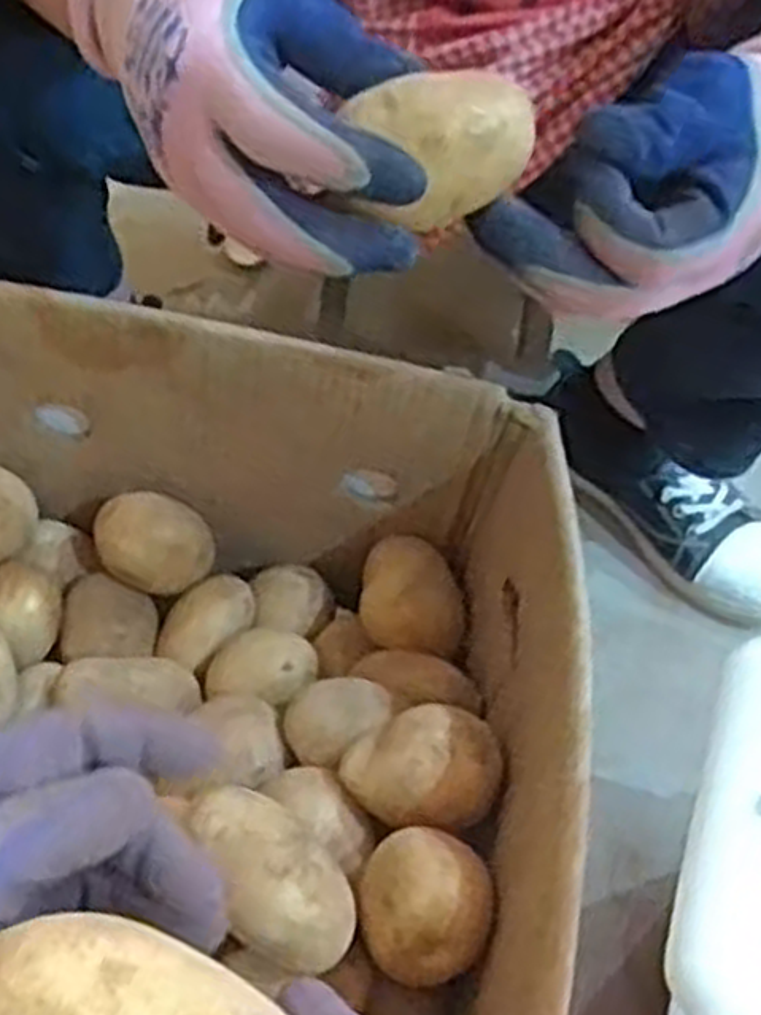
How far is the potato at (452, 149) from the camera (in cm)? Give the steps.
Opposite edges: (338, 115), (535, 115)
Physical size: about 6.4 cm
Size in the image = 535 - 338 = 197 px
Focal length: about 1170 px
Distance from the camera = focal length * physical size / size in the image = 1170 * 6.4 / 197 = 38.0 cm
